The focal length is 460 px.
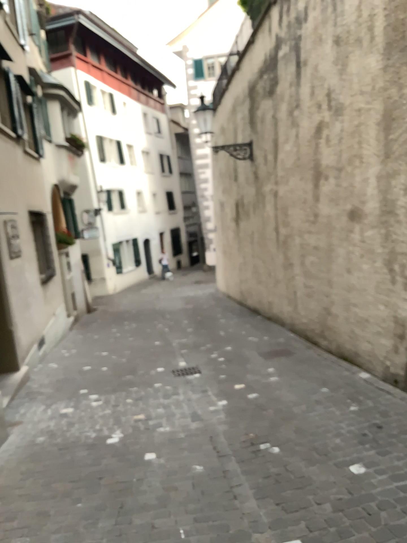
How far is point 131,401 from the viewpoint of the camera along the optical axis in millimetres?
4938

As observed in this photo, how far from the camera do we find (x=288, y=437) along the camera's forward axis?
3531 mm

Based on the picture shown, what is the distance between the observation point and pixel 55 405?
496cm

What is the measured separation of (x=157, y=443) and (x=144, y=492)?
2.53 ft

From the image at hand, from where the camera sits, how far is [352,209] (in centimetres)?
462

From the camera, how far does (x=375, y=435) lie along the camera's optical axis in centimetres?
335

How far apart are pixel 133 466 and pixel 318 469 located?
1.31 metres

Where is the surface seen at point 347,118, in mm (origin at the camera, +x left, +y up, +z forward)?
(-1411, 1487, 4527)

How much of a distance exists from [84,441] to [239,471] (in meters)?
1.48

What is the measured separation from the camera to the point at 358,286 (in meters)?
4.67

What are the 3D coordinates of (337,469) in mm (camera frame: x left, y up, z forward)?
(-852, -1275, 2951)

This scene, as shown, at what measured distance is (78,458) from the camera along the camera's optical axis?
3562 mm

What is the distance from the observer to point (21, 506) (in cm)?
289

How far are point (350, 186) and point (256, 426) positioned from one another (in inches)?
98.0

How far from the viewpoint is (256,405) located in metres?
4.35

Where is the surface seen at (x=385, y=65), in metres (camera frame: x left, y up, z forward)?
(-1.57, 1.77, 3.98)
